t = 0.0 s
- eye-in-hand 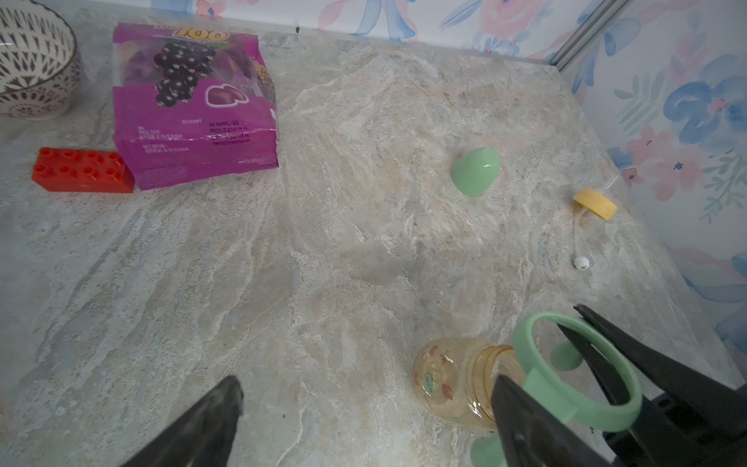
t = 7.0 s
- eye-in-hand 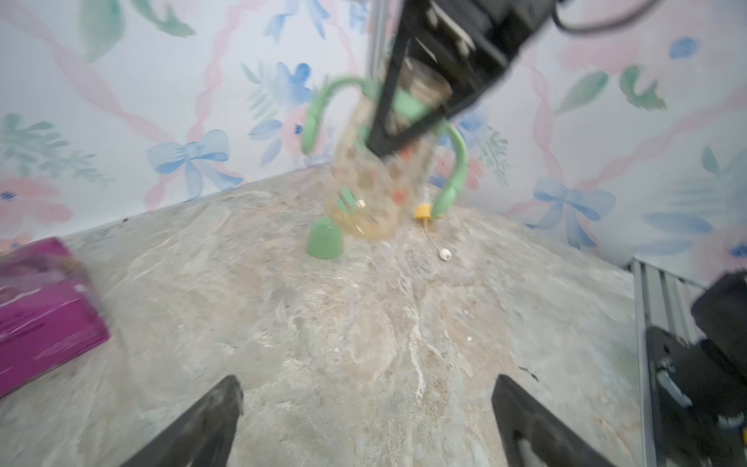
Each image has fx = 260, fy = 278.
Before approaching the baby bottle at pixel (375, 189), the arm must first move 0.2 inches to the right and 1.2 inches up.
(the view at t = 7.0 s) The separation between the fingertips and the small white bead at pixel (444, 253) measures 15.8 inches.
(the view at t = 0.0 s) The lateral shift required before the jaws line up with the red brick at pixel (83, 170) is 10.1 inches to the left.
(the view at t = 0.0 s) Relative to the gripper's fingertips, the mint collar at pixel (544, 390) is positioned 3.6 inches to the right, 1.6 inches down and 1.0 inches forward.
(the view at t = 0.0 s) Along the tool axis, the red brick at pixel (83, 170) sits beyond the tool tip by 6.8 inches.
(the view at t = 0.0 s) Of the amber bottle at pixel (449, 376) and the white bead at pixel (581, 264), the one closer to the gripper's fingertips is the amber bottle.
